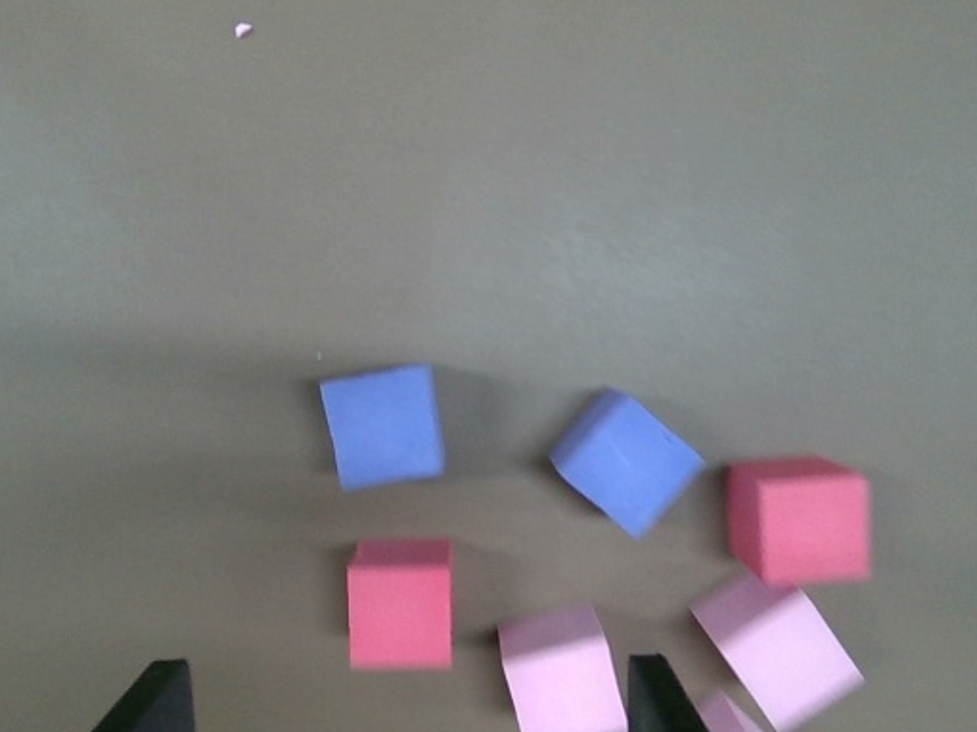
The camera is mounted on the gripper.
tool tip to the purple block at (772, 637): 33.3 centimetres
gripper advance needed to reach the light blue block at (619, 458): 25.4 centimetres
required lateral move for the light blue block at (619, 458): Right
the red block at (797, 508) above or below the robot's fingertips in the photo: Above
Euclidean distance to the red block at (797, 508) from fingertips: 32.4 centimetres
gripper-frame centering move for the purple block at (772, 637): Right 19.3 centimetres, down 10.9 centimetres
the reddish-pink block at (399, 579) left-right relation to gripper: Left
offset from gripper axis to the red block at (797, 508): Right 20.4 centimetres, down 3.3 centimetres
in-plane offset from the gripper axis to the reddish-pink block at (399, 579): Left 2.2 centimetres, down 7.5 centimetres
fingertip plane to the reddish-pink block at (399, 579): 25.5 centimetres
